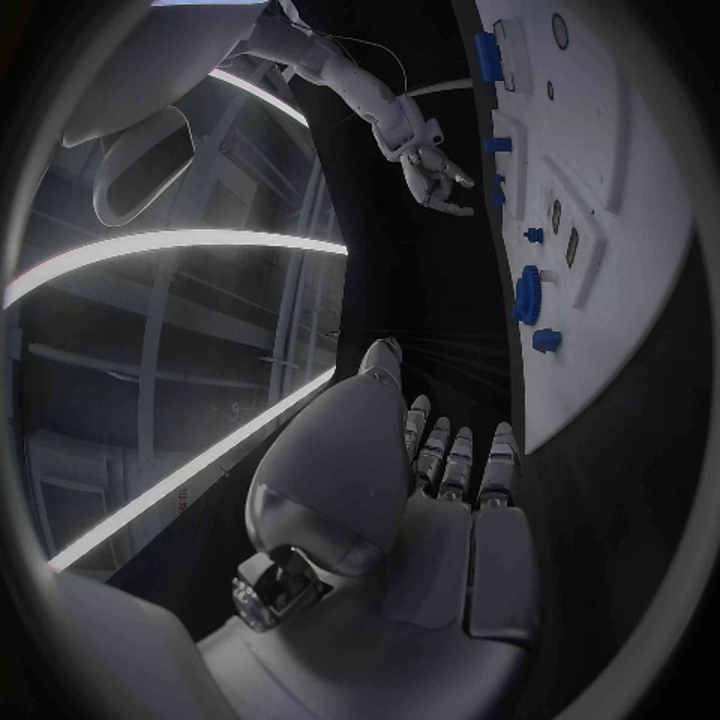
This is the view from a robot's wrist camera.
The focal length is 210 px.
<question>The spot at pixel (x=545, y=339) nearer to the lens than the spot at pixel (x=293, y=227)? Return a boolean.</question>
<answer>true</answer>
<question>Less than 1m between the lens and the spot at pixel (x=299, y=314)? Return a boolean.</question>
<answer>false</answer>
<question>Give an estimate of the distance between the spot at pixel (x=255, y=312) and the spot at pixel (x=303, y=258). (Unit: metres)</question>
<answer>0.71m</answer>
<question>Is the spot at pixel (x=303, y=258) less than 4m out from the lens? Return a boolean.</question>
<answer>true</answer>
<question>In this image, which is closer: the spot at pixel (x=449, y=383) or the spot at pixel (x=275, y=222)?</question>
<answer>the spot at pixel (x=449, y=383)</answer>
<question>Roughly how far is the spot at pixel (x=293, y=227) from the spot at pixel (x=275, y=222) in the actual scene? (Unit: metres)</question>
<answer>0.26m</answer>
<question>Please tell me the depth of the spot at pixel (x=255, y=312) as seen from the camera. (Unit: metres)</question>
<answer>1.97m</answer>
<question>How far is the spot at pixel (x=449, y=383) away from the spot at pixel (x=299, y=314)? (Unit: metres)</question>
<answer>1.68m</answer>
